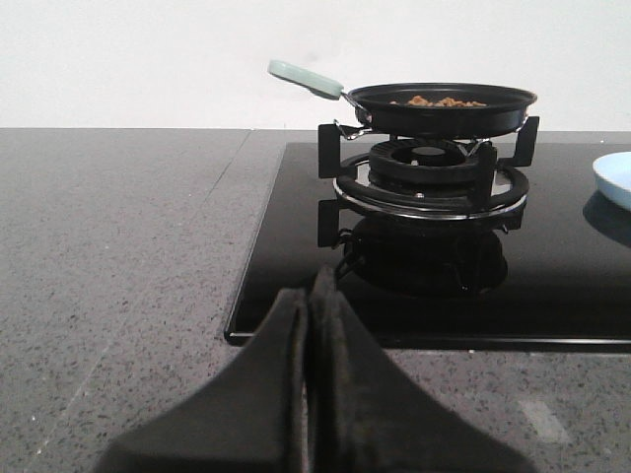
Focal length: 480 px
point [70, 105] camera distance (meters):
0.716
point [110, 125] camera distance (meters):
0.727
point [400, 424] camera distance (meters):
0.064
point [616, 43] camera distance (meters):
0.668
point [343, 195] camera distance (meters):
0.434
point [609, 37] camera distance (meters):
0.665
